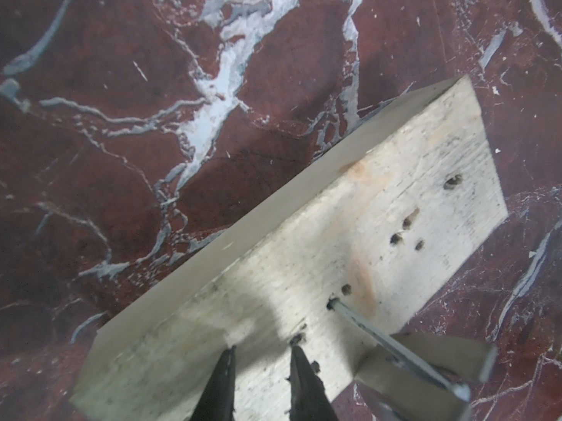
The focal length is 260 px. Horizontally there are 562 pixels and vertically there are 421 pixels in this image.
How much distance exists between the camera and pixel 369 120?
0.503ft

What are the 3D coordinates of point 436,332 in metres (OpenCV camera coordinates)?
(0.115, 0.085, 0.204)

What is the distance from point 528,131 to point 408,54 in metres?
0.132

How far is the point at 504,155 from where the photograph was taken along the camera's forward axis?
211mm

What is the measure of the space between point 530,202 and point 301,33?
23.2 cm

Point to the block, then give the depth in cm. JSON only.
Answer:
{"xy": [293, 261], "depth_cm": 10.1}

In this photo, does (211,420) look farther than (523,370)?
No

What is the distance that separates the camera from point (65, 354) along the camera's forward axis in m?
0.107

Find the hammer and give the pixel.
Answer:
(412, 396)

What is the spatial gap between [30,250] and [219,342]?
8.5 cm

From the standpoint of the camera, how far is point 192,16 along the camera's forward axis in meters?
0.112

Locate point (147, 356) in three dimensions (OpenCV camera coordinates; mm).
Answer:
(-45, 46, 83)

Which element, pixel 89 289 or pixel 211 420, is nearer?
pixel 211 420

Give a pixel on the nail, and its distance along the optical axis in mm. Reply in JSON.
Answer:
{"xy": [392, 347], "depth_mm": 102}

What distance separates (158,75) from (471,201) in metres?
0.160

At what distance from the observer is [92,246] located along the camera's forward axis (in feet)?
0.351

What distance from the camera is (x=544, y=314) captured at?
26.1 centimetres

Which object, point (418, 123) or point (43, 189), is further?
point (418, 123)

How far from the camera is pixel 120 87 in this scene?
104mm

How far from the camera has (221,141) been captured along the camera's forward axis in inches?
4.89
